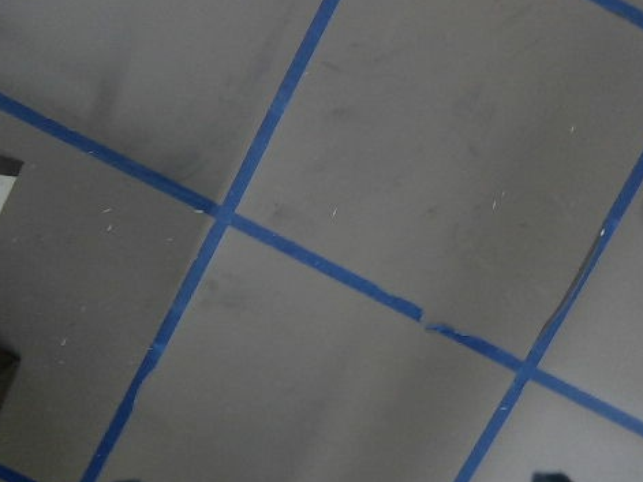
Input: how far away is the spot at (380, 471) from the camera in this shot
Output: Around 18.0 inches.
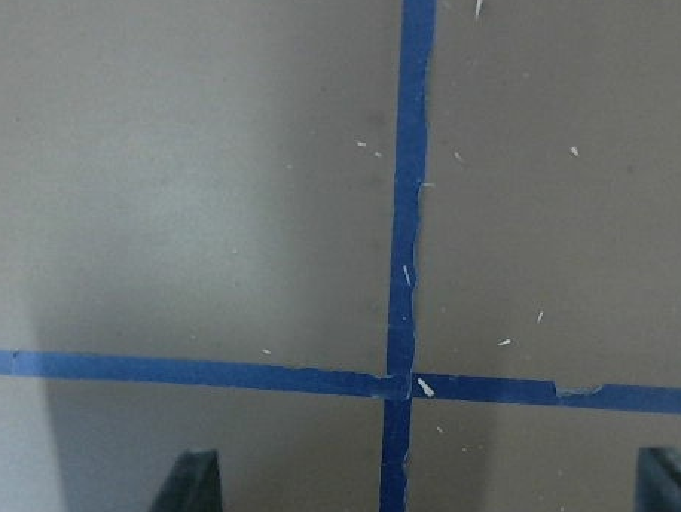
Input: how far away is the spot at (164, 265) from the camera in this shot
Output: Around 9.6 inches.
